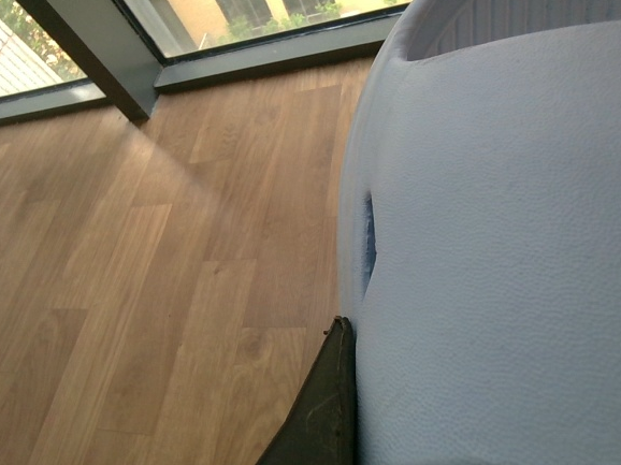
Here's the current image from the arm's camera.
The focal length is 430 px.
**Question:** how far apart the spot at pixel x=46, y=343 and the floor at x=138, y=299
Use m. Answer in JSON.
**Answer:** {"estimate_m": 0.015}

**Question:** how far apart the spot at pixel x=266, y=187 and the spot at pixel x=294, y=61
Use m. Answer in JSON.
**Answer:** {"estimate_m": 0.026}

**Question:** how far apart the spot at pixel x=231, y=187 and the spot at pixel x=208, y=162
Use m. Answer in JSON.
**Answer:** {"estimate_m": 0.008}

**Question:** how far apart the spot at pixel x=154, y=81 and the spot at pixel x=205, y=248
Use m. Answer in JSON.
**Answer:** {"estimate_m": 0.045}

